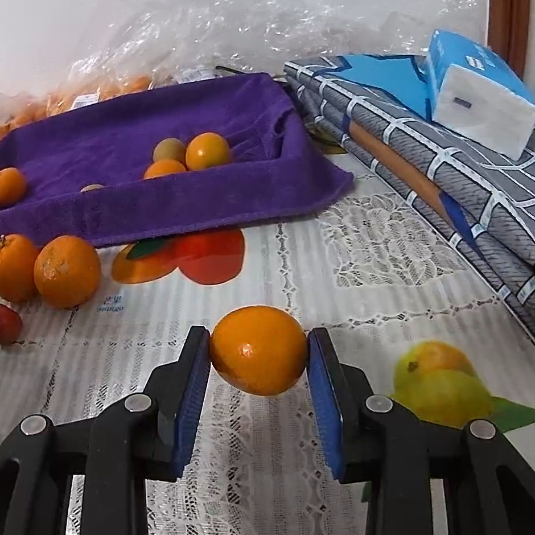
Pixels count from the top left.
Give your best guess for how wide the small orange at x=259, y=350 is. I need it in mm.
31 mm

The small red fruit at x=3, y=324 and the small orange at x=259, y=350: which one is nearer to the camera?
the small orange

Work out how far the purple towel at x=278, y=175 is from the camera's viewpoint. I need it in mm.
200 mm

